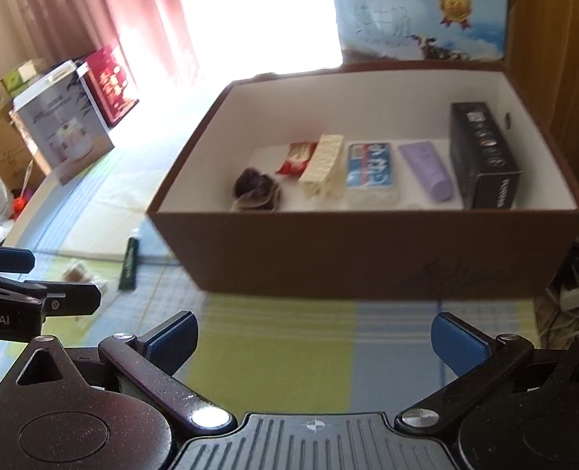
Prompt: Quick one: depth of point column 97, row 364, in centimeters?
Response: 7.7 centimeters

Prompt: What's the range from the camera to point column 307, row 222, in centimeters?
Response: 24.5 centimeters

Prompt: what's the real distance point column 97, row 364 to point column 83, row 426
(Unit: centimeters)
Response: 3.0 centimeters

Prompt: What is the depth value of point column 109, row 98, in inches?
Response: 25.7 inches

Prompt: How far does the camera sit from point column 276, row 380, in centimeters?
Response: 28.8 centimeters

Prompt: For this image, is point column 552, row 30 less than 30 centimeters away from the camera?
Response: no

